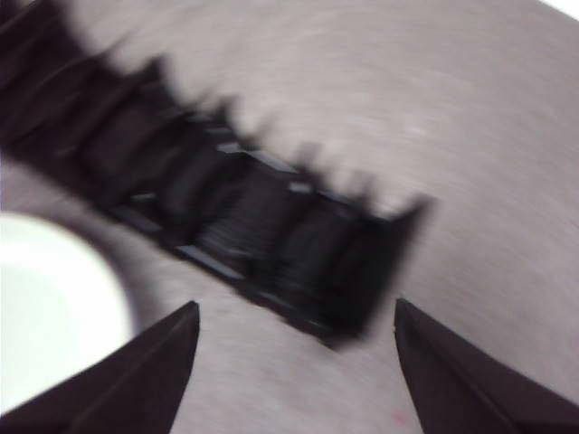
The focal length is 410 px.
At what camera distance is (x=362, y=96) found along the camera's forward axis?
1.378ft

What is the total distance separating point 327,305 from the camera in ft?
1.036

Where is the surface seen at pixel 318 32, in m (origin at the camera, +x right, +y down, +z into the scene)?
(0.024, -0.199, 0.442)

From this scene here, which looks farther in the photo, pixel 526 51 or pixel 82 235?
pixel 526 51

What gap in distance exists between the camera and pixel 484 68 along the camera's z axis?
46.1 cm

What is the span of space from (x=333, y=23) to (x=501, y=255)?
0.299m

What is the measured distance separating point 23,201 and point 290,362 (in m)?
0.244

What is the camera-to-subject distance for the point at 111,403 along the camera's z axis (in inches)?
2.93

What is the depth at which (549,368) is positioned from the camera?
1.118 ft

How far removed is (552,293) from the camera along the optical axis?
1.205 ft

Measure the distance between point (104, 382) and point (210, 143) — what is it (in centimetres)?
28.0

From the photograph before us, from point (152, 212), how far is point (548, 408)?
0.275m

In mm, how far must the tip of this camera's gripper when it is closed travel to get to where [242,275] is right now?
188

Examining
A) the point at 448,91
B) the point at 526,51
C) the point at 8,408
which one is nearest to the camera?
the point at 8,408

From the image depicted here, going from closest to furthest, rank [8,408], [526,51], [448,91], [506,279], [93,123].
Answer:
[8,408] < [93,123] < [506,279] < [448,91] < [526,51]

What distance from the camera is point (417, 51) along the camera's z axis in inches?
17.90

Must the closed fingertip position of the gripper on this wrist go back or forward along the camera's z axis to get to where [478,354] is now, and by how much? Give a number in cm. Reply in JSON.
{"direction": "back", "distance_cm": 3.6}

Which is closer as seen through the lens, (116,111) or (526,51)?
(116,111)

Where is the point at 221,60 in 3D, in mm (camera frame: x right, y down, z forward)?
(-75, -155, 407)

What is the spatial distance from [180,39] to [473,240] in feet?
1.125

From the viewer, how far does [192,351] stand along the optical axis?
0.377ft

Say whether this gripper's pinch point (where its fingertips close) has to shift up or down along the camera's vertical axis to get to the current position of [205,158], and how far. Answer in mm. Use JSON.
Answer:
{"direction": "up", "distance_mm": 77}

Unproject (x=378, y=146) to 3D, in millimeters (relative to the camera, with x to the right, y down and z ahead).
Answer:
(80, -68, 399)

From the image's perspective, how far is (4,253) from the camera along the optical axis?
297mm

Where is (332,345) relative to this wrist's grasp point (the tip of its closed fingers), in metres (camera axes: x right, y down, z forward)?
(0.026, 0.068, 0.183)

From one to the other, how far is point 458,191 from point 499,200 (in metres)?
0.042

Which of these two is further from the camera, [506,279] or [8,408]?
[506,279]
